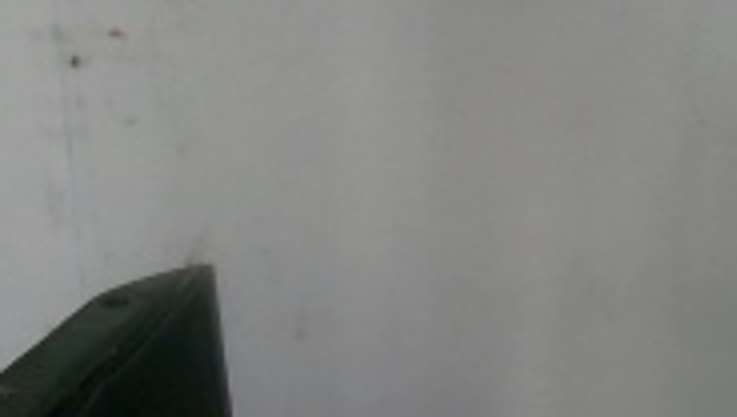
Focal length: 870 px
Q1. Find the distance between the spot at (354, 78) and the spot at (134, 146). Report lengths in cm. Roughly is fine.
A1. 8 cm.

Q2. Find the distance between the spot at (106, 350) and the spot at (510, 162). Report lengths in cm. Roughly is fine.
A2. 22 cm.

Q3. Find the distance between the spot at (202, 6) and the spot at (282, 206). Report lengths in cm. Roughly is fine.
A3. 7 cm.

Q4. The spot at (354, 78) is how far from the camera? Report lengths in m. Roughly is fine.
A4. 0.29 m.

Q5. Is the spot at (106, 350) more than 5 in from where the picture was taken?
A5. No.

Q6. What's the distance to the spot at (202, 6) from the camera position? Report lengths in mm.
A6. 290 mm.

